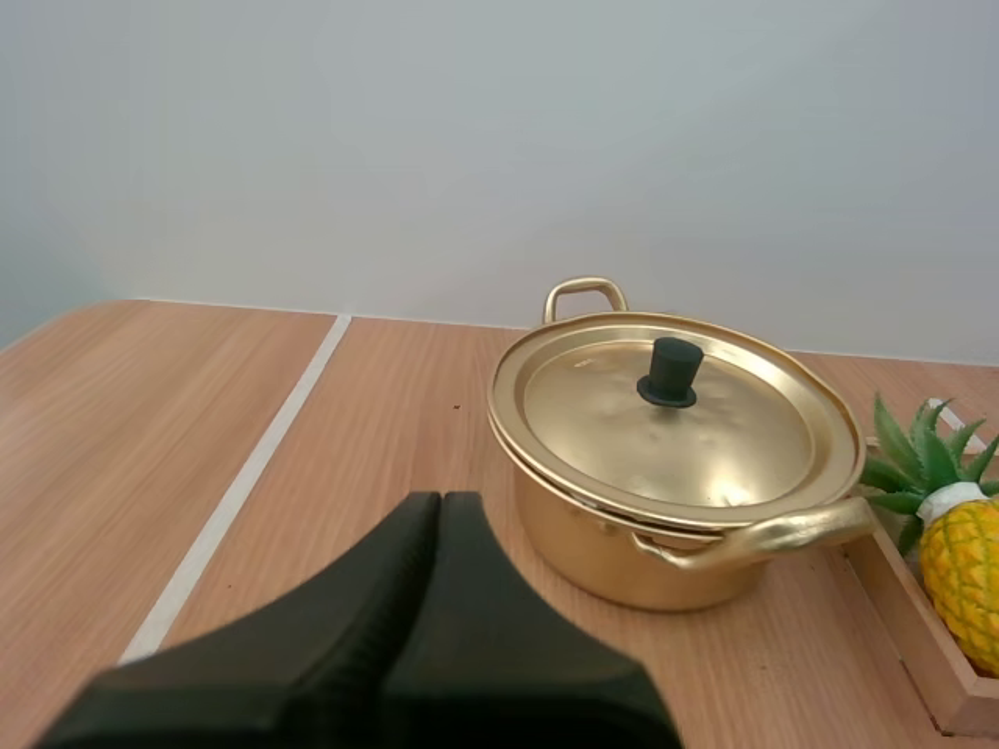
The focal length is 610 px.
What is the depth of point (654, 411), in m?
0.27
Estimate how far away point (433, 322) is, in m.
0.50
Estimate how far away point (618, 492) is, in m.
0.23
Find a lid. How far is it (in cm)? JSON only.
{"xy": [667, 420], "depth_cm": 26.6}
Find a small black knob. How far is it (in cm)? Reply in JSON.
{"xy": [678, 359], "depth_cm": 26.7}
